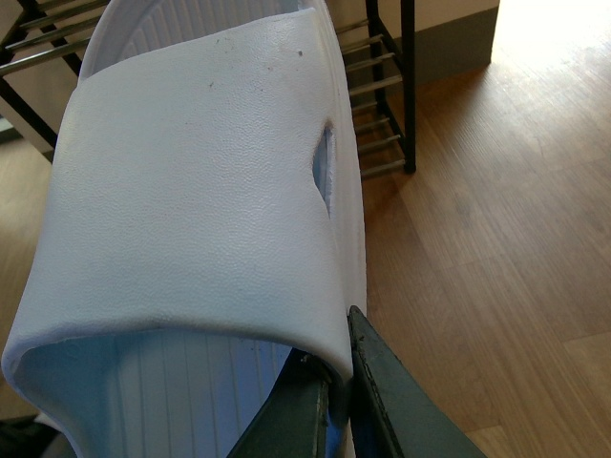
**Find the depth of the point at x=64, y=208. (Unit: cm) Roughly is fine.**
around 9 centimeters

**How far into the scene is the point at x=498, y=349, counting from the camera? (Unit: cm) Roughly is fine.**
around 52 centimeters

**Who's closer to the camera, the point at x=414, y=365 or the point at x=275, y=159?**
the point at x=275, y=159

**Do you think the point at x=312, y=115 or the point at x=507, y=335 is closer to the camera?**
the point at x=312, y=115

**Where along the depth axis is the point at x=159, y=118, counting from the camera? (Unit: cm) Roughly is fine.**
around 9 centimeters

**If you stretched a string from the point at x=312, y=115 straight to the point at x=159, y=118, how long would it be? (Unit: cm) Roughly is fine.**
around 4 centimeters

